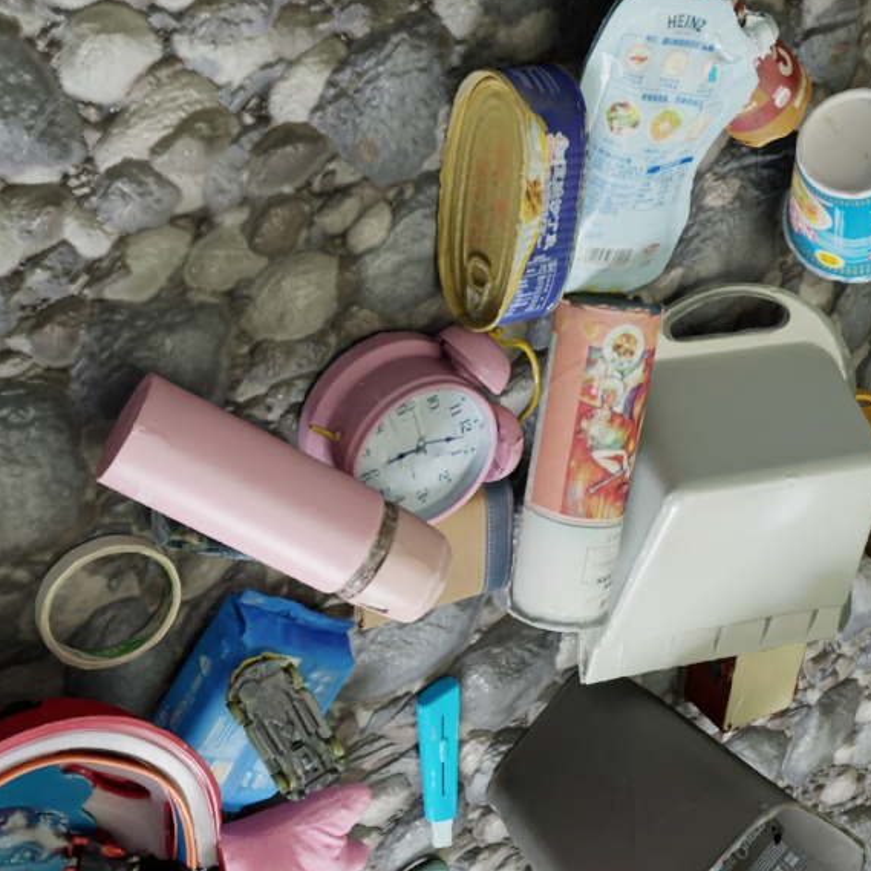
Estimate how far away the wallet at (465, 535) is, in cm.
93.2
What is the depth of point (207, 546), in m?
0.81
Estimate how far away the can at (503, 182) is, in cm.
79.0
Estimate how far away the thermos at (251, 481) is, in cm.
78.6
